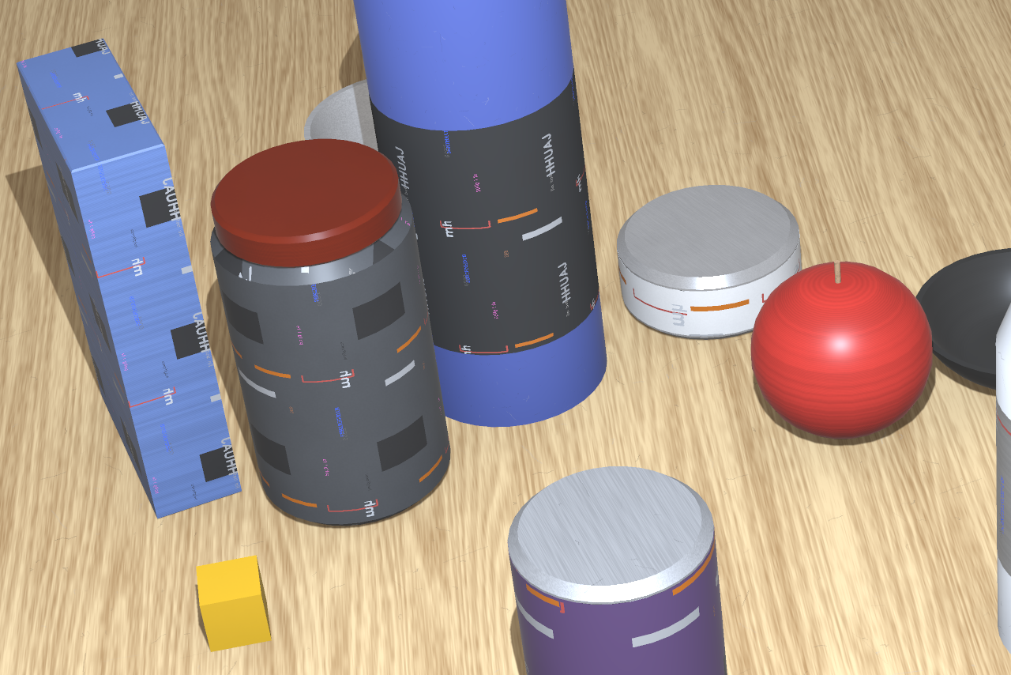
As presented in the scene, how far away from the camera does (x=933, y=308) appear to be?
3.827ft

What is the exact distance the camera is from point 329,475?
3.599 ft

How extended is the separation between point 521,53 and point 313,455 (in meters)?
0.189

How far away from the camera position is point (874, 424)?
110.2 centimetres

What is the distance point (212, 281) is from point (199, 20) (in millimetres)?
275

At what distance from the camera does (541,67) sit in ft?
3.520

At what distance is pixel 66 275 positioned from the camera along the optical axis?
130.7cm

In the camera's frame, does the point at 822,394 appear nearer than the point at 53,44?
Yes

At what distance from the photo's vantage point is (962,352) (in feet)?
3.812

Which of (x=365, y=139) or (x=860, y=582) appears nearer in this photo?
(x=860, y=582)

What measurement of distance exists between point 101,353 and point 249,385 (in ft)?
0.311

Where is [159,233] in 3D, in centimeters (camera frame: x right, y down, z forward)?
(-14.1, -4.2, 106.4)

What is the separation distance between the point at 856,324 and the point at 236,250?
0.259 meters

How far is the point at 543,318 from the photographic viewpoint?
1.135m

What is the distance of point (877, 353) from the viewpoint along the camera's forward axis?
1085mm

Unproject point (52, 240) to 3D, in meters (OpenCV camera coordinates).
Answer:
(-0.232, -0.050, 1.335)

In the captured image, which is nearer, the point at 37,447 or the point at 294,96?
the point at 37,447

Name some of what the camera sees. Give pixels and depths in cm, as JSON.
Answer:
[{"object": "cube", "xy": [233, 603], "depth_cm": 105.2}, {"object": "can", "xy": [706, 259], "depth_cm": 119.1}]
